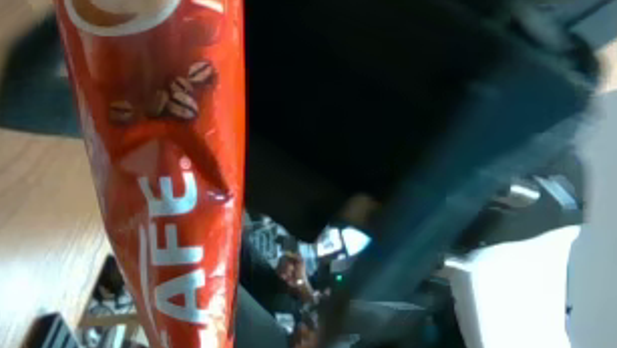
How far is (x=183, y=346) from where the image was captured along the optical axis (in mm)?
81

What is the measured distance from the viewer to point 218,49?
0.080m

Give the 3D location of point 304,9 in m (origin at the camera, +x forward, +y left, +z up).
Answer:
(0.153, 0.002, 0.038)

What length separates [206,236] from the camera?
0.262 ft

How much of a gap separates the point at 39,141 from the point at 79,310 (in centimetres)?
23.0

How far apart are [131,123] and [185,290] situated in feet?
0.072

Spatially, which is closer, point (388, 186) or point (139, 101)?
point (139, 101)

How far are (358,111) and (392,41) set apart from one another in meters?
0.018

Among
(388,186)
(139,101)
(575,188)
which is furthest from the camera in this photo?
(575,188)

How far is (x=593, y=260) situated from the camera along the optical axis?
405.0cm

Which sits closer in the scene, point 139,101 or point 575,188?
point 139,101

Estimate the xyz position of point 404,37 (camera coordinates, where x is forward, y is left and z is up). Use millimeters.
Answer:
(149, -20, 30)

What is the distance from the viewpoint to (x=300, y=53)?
0.156 meters

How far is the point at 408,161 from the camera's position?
15.6 centimetres

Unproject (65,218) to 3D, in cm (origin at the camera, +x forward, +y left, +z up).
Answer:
(84.4, 32.9, -6.0)

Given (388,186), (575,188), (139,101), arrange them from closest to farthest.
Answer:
(139,101), (388,186), (575,188)

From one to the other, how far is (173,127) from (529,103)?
0.084 metres

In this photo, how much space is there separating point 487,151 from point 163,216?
84mm

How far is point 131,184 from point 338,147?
3.35 inches

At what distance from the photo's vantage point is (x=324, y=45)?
0.504 ft

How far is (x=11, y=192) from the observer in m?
0.721

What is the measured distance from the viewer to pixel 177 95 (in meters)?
0.078
